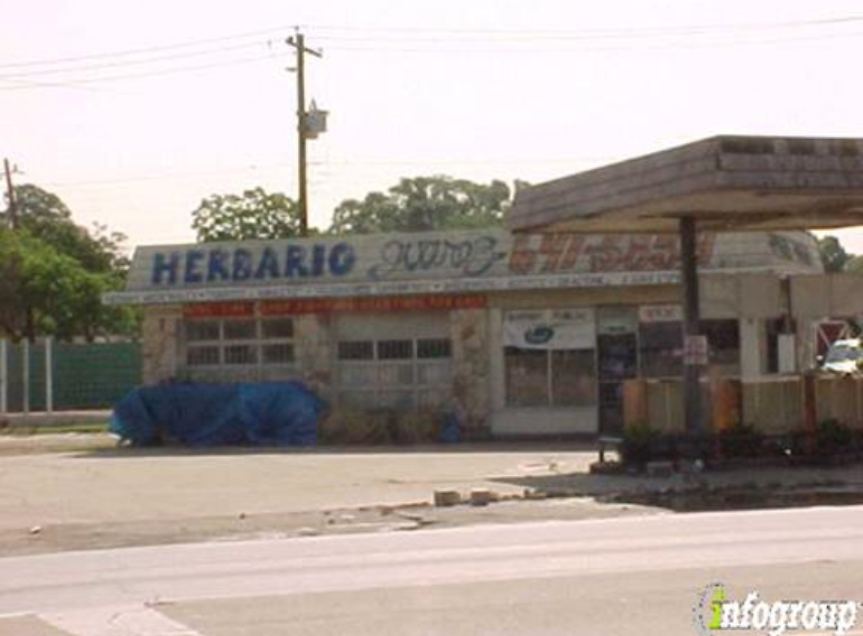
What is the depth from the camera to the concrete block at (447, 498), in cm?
2085.9
